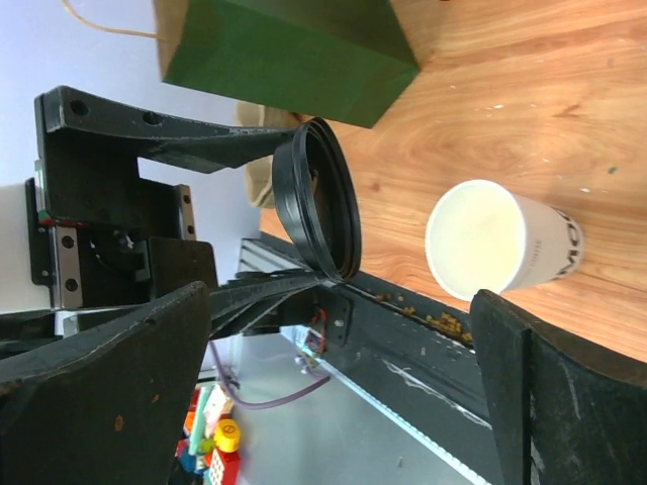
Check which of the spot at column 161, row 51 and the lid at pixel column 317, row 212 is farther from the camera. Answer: The spot at column 161, row 51.
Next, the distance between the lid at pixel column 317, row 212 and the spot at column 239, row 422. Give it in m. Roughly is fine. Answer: Approximately 0.82 m.
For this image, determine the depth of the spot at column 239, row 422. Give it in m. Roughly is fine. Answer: Approximately 0.92 m.
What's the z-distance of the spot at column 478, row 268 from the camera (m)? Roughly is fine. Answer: Approximately 0.34 m.
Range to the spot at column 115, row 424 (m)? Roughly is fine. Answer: Approximately 0.09 m.
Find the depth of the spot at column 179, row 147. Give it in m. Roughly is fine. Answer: Approximately 0.24 m.
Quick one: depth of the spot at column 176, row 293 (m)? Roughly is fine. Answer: Approximately 0.13 m.
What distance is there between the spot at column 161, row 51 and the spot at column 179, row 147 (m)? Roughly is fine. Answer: Approximately 0.27 m.
